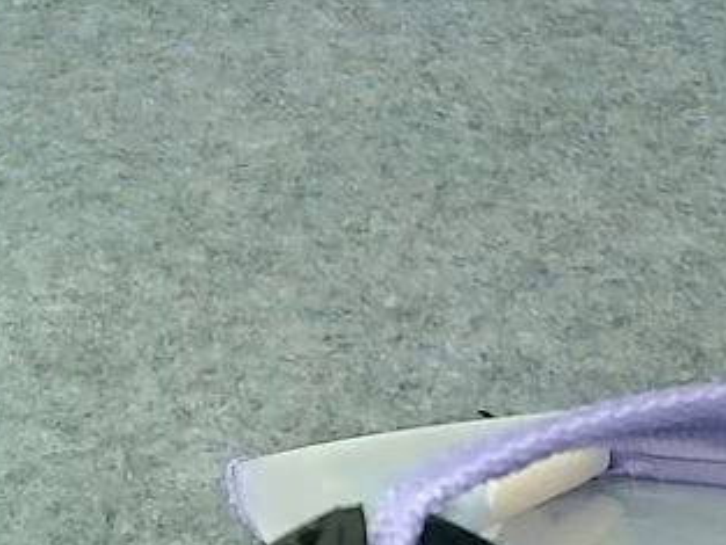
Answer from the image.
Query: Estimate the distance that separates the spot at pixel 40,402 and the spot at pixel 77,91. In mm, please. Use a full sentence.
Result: A straight line from the spot at pixel 40,402 to the spot at pixel 77,91 would be 110 millimetres long.
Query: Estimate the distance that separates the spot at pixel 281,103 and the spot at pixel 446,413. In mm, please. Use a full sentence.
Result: A straight line from the spot at pixel 281,103 to the spot at pixel 446,413 would be 123 millimetres long.
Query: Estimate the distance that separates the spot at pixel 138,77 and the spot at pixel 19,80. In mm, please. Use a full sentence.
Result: A straight line from the spot at pixel 138,77 to the spot at pixel 19,80 would be 38 millimetres long.
